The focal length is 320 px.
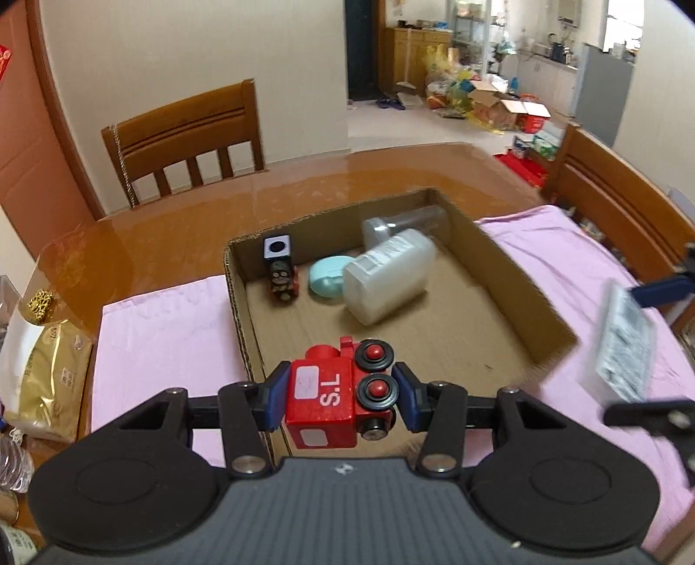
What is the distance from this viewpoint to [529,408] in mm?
78

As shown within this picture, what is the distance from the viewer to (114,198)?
1.76 metres

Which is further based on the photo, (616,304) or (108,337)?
(108,337)

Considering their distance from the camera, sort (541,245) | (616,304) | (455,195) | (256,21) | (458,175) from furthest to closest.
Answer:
(256,21) > (458,175) > (455,195) > (541,245) > (616,304)

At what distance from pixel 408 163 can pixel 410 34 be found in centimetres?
342.1

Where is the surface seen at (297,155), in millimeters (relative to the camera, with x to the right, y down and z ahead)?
(-318, -931, 2051)

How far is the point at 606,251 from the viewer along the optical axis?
37.7 centimetres

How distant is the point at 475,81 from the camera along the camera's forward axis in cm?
267.3

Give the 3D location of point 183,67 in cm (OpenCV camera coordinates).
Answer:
(-91.4, -127.6, 134.0)

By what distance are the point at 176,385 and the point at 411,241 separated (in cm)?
26.7

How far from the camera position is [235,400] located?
0.09m

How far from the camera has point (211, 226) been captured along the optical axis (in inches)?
17.51

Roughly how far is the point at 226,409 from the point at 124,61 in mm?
2091

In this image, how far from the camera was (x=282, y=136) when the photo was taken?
1913 mm

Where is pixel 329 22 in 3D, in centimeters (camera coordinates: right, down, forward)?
(-8.5, -157.6, 140.2)

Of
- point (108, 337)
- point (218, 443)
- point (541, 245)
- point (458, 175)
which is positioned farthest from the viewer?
point (458, 175)

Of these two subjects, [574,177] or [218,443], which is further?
[574,177]

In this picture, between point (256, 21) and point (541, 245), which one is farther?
point (256, 21)

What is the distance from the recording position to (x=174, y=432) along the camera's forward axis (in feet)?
0.23

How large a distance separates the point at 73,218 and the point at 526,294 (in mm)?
2195

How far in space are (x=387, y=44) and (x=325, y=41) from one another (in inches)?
79.09

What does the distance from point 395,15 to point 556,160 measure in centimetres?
364.9

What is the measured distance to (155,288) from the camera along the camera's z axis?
367 mm
